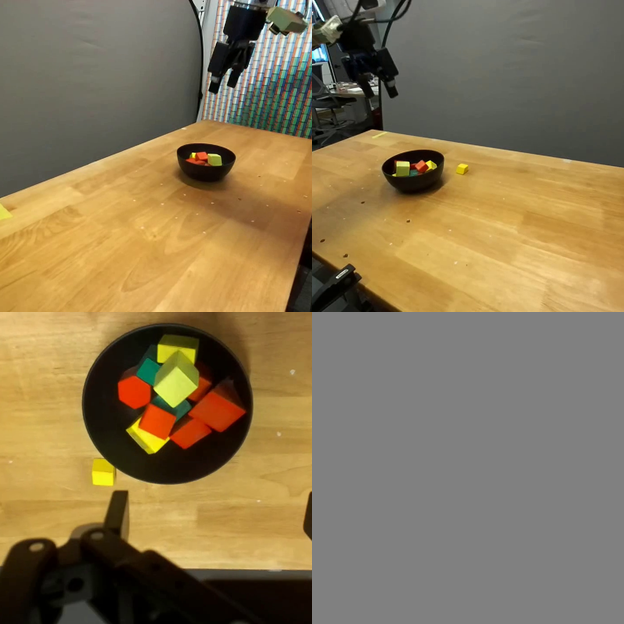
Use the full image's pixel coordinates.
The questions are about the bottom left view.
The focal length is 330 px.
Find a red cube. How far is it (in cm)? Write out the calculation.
Position in the image: (134, 393)
Endpoints: (122, 375), (143, 405)
Apparent span = sqrt((143 - 122)^2 + (405 - 375)^2) = 37 px
Actual span: about 4.0 cm
Distance = focal length * actual span / apparent span = 330 * 4.0 / 37 = 35.7 cm
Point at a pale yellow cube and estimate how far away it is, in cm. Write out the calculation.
Position in the image: (175, 388)
Endpoints: (159, 396), (192, 363)
Apparent span = sqrt((192 - 159)^2 + (396 - 363)^2) = 47 px
Actual span: about 4.4 cm
Distance = focal length * actual span / apparent span = 330 * 4.4 / 47 = 30.9 cm
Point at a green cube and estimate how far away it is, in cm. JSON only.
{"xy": [148, 371], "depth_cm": 33.6}
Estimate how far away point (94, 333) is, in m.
0.355
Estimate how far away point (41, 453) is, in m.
0.445
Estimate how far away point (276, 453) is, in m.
0.427
